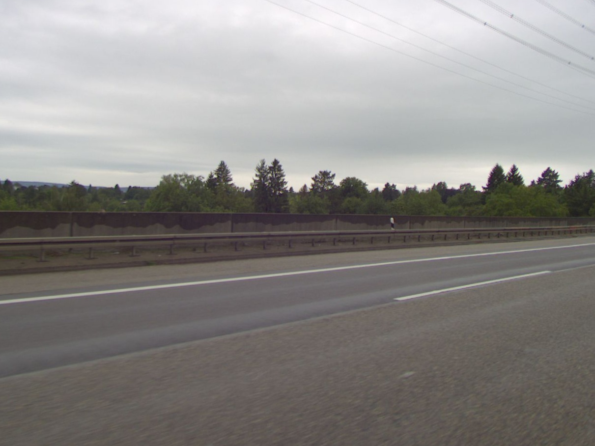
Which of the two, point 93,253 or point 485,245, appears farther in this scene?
point 485,245

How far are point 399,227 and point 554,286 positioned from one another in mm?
15417

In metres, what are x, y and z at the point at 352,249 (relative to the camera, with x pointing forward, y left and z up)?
(20.54, -2.26, -1.06)

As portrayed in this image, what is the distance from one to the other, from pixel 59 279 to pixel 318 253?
31.4ft

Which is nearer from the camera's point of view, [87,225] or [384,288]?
[384,288]

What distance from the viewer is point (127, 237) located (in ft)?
46.1

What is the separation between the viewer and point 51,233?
13682 mm

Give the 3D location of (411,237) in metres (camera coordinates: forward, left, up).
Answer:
(26.55, -6.02, -0.74)

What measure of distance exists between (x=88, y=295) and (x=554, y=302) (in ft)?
26.0

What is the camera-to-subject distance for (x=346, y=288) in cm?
954

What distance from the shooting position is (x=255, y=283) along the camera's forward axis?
33.1ft

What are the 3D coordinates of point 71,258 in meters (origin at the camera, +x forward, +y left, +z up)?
(13.14, 6.28, -0.96)

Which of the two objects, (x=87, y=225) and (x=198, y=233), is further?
(x=198, y=233)

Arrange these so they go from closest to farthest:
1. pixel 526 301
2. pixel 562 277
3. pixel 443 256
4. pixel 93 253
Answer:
pixel 526 301
pixel 562 277
pixel 93 253
pixel 443 256

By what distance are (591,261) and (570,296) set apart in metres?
8.17

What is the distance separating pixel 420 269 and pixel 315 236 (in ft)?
23.7

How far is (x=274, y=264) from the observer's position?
1385cm

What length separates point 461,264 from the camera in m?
14.5

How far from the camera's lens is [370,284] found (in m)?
10.3

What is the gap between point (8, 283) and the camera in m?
9.54

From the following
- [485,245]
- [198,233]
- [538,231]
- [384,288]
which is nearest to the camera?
[384,288]

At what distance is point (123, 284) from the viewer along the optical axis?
9756 millimetres

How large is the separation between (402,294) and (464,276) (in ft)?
10.8
